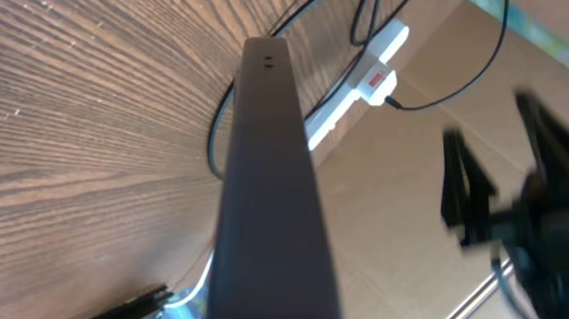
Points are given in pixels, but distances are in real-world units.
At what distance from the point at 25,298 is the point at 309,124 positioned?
38.4 centimetres

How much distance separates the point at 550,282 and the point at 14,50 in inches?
14.36

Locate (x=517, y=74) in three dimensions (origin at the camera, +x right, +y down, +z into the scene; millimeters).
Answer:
(487, -178, 883)

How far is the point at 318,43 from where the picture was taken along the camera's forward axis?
0.40m

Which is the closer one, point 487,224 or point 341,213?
point 487,224

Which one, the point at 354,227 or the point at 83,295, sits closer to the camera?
the point at 83,295

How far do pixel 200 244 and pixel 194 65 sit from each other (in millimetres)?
383

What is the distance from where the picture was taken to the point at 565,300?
0.31 metres

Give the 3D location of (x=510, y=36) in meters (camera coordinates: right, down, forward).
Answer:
(0.474, -0.260, 0.891)

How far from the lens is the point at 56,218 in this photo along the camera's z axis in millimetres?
247

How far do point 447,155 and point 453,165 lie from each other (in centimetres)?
1.1

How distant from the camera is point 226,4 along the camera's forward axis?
0.774ft

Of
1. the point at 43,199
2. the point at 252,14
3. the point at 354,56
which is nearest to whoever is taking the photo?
the point at 43,199

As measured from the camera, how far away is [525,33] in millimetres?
876

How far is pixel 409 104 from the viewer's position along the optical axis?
0.94m

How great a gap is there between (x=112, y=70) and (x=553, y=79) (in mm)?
928

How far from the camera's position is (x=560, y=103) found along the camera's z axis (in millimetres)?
861

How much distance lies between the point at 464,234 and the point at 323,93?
0.860 ft

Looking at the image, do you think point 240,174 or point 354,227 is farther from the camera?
point 354,227

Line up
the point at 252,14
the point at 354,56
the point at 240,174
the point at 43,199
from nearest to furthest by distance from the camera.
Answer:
the point at 240,174
the point at 43,199
the point at 252,14
the point at 354,56

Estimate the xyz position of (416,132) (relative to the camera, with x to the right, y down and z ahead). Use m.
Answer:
(0.291, -0.060, 0.930)

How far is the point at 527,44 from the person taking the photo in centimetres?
88.2

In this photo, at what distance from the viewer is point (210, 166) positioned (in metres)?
0.40
